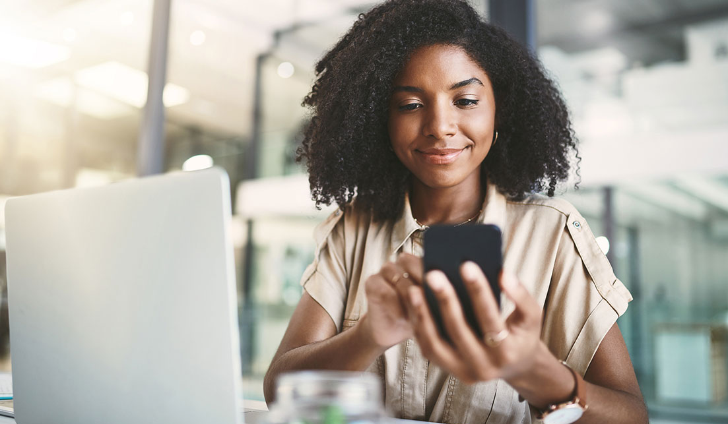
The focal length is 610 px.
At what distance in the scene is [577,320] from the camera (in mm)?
1119

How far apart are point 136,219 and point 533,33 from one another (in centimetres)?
181

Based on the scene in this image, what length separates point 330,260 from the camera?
4.41ft

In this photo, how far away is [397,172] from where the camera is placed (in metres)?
1.43

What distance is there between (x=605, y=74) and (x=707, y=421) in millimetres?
1876

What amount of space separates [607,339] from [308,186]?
808 mm

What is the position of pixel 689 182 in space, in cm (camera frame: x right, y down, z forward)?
(169, -15, 315)

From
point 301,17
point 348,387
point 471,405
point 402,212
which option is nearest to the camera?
point 348,387

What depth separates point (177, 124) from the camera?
4.24m

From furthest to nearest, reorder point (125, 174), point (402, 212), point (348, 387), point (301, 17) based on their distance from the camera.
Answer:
point (301, 17), point (125, 174), point (402, 212), point (348, 387)

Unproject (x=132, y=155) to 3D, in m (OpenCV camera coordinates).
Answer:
(-1.36, -0.33, 3.59)

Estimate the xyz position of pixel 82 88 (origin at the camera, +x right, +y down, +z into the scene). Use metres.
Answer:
(-1.78, -0.79, 3.87)

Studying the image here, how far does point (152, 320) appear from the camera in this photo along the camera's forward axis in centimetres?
66

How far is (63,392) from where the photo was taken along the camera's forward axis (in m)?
0.77

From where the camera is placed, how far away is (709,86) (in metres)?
3.05

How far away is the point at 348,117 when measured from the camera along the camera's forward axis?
135 centimetres

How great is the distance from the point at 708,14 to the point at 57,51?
12.1ft

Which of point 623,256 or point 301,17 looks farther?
point 301,17

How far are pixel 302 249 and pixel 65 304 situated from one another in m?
3.85

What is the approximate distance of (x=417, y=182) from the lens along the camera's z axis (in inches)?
55.4

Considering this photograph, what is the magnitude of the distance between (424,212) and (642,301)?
7.46 feet

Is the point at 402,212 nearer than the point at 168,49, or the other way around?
the point at 402,212
